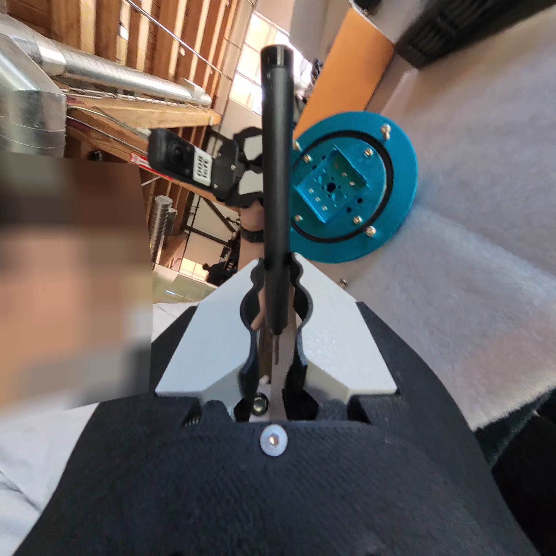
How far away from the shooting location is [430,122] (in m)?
0.189

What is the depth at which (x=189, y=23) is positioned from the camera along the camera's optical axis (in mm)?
4558

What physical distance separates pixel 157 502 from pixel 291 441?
2.6cm

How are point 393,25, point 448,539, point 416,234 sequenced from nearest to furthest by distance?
1. point 448,539
2. point 416,234
3. point 393,25

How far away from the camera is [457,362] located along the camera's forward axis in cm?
10.1

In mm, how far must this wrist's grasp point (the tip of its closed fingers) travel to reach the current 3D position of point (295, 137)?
324

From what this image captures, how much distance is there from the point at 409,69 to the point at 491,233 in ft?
0.925

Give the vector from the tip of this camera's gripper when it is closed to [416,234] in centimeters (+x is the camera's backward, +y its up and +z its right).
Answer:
(-0.1, 1.5, 9.3)

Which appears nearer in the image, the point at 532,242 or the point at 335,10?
the point at 532,242

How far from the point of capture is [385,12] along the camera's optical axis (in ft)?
1.649

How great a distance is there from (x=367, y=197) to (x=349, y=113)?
0.231ft

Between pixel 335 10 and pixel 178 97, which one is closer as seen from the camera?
pixel 335 10

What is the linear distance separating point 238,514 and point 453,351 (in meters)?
0.106

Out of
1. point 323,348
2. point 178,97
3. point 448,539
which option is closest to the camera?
point 448,539

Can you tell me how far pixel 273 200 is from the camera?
12.8 cm

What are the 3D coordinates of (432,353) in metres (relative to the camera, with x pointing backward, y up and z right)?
(-0.112, -0.036, 0.075)

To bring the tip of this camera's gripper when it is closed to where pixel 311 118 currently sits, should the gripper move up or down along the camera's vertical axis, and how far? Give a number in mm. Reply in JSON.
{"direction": "up", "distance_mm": 245}

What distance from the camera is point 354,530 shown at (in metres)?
0.039

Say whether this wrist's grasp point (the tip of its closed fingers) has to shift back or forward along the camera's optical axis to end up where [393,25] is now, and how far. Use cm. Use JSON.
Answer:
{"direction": "forward", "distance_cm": 26.1}

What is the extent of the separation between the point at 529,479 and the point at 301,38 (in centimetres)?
81.4

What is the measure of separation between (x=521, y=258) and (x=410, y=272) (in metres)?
0.054

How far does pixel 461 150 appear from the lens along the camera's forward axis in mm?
147

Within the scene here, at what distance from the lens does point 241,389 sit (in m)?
0.073

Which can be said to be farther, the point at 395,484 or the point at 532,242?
the point at 532,242

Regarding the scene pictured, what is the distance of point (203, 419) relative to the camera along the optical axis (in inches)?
2.24

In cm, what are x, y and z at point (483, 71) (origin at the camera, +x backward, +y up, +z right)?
(-15.6, 13.8, 13.8)

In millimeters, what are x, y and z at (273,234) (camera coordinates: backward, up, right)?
(-135, 25, -3)
